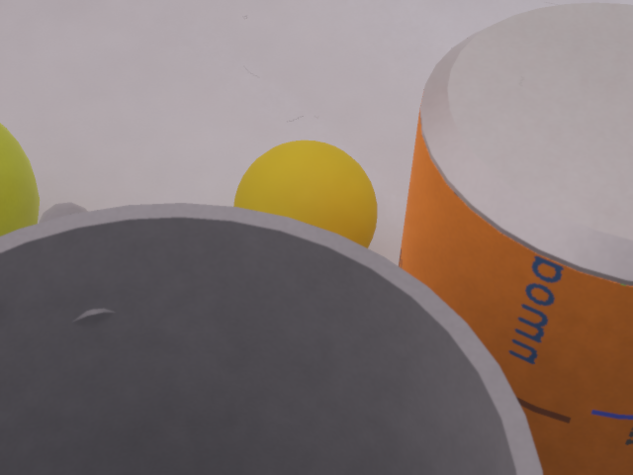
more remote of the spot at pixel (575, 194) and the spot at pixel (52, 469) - the spot at pixel (52, 469)
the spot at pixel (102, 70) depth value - 0.354 m
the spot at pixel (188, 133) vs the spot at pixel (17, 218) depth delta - 0.080 m
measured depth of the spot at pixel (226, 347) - 0.161 m
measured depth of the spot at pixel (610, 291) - 0.143 m
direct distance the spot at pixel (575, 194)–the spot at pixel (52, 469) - 0.098 m
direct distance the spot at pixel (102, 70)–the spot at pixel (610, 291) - 0.251 m
